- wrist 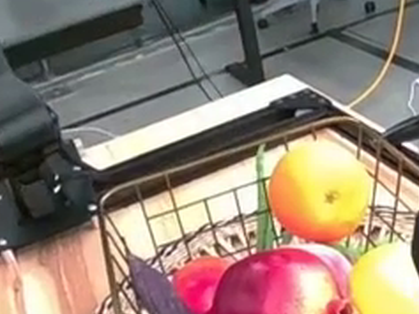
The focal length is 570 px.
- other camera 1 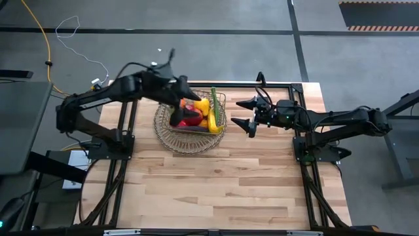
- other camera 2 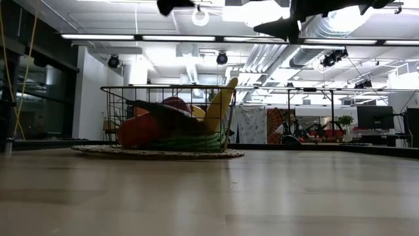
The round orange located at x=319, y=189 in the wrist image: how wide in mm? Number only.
76
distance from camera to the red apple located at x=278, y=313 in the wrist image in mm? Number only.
324
